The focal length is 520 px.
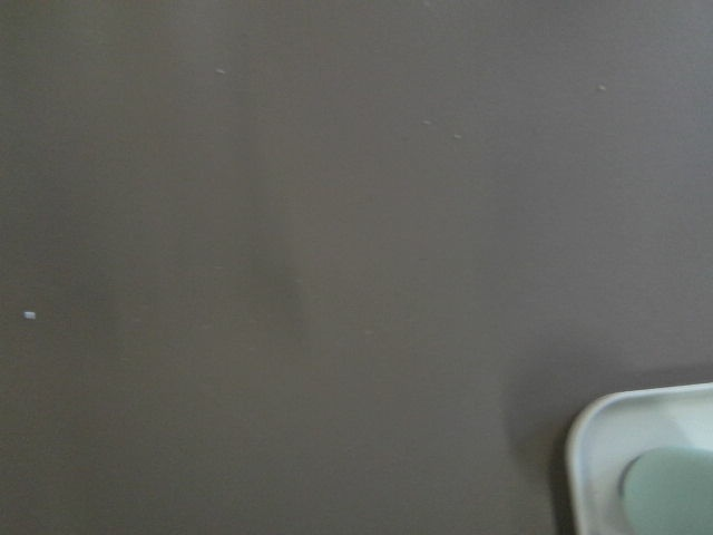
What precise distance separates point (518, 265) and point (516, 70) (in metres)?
0.11

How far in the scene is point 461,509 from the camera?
27.9 centimetres

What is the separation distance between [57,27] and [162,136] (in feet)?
0.29

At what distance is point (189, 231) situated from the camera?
287 millimetres

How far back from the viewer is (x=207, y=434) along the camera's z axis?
28.0 centimetres

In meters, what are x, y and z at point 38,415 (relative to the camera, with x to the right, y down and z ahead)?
(-0.172, 0.078, 0.279)

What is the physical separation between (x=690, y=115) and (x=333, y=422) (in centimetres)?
26.7

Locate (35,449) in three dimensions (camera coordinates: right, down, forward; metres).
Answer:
(-0.174, 0.097, 0.278)

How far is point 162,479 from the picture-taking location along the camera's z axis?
0.28 metres

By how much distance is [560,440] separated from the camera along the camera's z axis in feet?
0.93

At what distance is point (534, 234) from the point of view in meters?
0.29

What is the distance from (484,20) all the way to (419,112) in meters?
0.07

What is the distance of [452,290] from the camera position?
0.943ft

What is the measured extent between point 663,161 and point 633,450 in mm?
163

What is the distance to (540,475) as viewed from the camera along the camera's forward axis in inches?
11.07

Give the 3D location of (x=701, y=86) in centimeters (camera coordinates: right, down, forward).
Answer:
(19.9, -10.6, 29.8)

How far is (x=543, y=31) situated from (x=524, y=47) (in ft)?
0.05

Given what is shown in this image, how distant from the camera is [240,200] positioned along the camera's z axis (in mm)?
289
